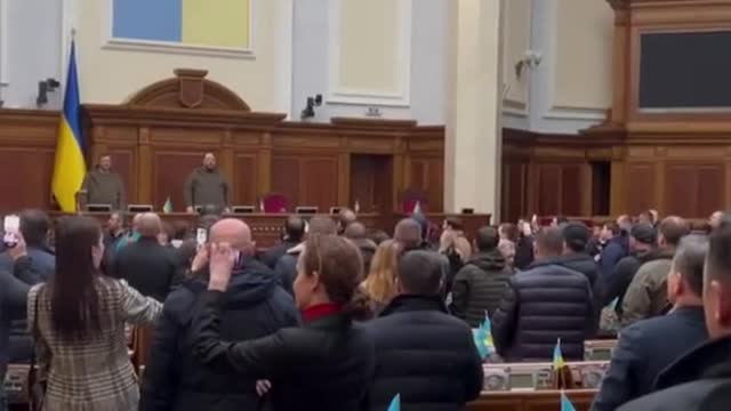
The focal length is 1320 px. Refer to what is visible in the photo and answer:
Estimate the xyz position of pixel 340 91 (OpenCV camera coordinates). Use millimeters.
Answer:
(-386, -1785, 20703)

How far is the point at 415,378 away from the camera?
15.4 feet

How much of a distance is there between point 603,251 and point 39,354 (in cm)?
656

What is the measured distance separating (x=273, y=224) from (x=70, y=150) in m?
3.52

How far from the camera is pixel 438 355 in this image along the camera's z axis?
15.3 ft

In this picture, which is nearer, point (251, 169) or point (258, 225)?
point (258, 225)

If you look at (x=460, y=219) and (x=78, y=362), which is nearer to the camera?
(x=78, y=362)

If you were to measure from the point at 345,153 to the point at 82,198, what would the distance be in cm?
515

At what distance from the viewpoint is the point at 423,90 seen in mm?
21188

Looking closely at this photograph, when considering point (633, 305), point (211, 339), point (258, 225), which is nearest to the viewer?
point (211, 339)

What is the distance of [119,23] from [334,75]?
11.5 ft

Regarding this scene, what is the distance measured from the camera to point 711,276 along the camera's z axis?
2264 mm

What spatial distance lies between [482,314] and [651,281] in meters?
1.28

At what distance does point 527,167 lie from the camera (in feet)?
73.8

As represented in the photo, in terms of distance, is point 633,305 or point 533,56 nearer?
point 633,305

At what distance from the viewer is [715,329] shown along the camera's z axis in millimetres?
2277

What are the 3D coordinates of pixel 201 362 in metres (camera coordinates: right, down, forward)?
(-0.53, 0.51, 4.25)

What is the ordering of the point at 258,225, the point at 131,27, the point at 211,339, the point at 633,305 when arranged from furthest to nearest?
the point at 131,27
the point at 258,225
the point at 633,305
the point at 211,339

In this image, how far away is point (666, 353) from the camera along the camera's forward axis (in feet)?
13.6

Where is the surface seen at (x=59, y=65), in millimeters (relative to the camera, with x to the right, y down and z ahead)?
(-4245, -1944, 18312)

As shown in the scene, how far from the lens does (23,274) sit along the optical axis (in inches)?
250

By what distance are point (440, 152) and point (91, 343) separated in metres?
16.1

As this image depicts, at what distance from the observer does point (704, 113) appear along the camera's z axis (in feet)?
71.6
